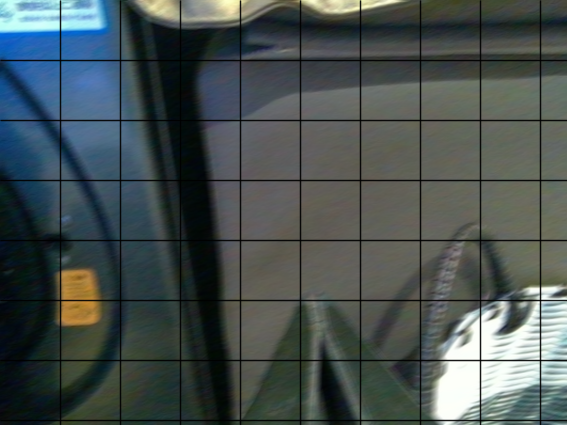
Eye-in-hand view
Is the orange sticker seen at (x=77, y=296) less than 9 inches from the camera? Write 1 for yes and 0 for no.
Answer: 0
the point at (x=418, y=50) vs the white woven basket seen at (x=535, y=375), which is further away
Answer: The white woven basket seen at (x=535, y=375).
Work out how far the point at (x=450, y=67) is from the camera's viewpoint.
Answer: 10.4 inches.
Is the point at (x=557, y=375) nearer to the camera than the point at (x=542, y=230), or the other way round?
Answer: The point at (x=542, y=230).
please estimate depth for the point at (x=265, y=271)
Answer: 13.8 inches.
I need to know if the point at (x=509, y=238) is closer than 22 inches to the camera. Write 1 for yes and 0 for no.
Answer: 1
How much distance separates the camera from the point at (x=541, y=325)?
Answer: 13.8 inches.
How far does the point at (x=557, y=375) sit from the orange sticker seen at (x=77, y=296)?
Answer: 17.0 inches.
